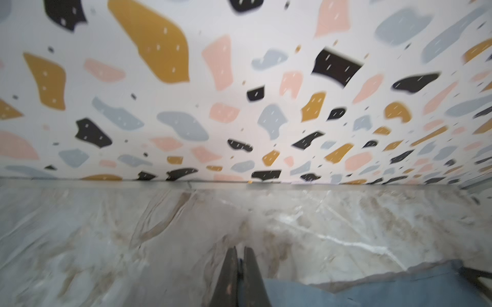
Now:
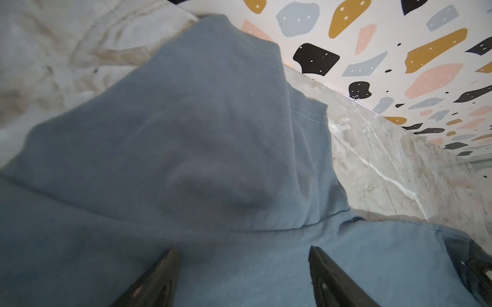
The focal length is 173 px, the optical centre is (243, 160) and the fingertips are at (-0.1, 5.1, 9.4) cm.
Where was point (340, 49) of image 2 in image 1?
[278, 167]
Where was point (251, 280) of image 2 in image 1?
out of view
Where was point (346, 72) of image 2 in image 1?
[291, 173]
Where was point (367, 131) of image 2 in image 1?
[321, 209]
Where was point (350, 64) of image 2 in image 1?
[291, 170]
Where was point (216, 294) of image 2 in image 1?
out of view
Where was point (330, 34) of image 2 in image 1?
[266, 165]
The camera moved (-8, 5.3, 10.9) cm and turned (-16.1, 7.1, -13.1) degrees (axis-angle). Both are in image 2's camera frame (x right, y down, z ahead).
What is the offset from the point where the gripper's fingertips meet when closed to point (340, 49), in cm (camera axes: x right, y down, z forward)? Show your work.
Same point in image 1: (278, 167)
Lens distortion: small
Corrected for the turn = (278, 167) rotated by (16.1, -7.1, 13.1) degrees = (260, 124)
Disparity in x = 260 - 340 = -80 px
Pixels from centre = 260 - 243 = 17 px
Depth = (focal length * move right - pixels from centre * move ahead) / disparity = (173 * (-8) - 17 * 10.9) / (-80) = (-1384 - 185.3) / (-80) = -1569.3 / (-80) = 19.6 cm
Right of the camera ~ 11.1 cm
Down from the camera ~ -11.9 cm
From the fingertips = (right, down, depth) - fingertips = (11.1, -11.9, 19.6) - (-0.1, 5.1, 9.4) = (11.2, -17.0, 10.2) cm
Would the fingertips close on that exact spot? no
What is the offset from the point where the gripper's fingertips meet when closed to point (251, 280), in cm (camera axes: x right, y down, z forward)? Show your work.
Same point in image 1: out of view, so can't triangulate
Depth ~ 11.5 cm
Right of the camera ~ 0.6 cm
Down from the camera ~ 7.5 cm
From the fingertips = (right, down, depth) - fingertips = (0.6, 7.5, 11.5) - (-0.1, 5.1, 9.4) = (0.7, 2.4, 2.1) cm
Would the fingertips close on that exact spot? no
